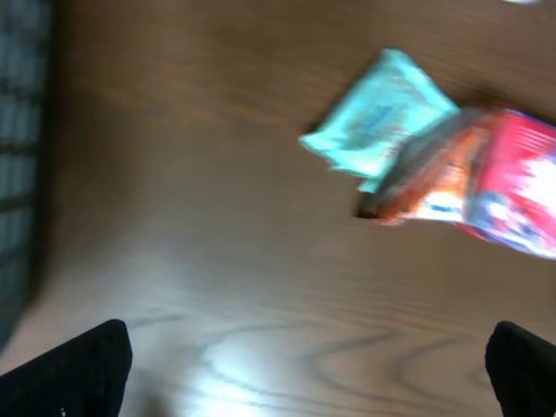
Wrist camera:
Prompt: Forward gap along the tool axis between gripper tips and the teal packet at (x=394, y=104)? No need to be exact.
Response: 11 inches

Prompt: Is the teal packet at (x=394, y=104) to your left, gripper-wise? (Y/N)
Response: N

